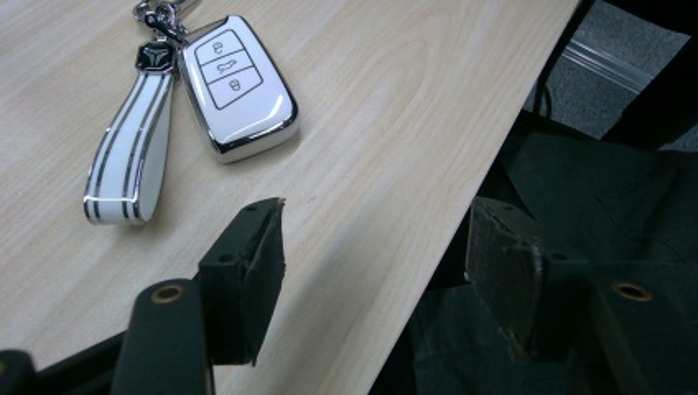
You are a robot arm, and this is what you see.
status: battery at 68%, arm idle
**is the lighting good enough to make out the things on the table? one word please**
yes

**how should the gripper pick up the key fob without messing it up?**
grip it gently by its sides so the buttons don't get pressed and the shiny finish doesn't get scratched.

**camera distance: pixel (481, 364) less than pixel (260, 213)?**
no

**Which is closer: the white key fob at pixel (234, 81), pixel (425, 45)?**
the white key fob at pixel (234, 81)

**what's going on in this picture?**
a dark two-fingered gripper is open over the edge of a light wood-look table, with a white and silver key fob and a striped strap lying on the table.

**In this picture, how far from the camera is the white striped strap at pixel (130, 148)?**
131 millimeters

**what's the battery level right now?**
it's at 68%

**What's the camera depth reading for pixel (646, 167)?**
296 millimeters

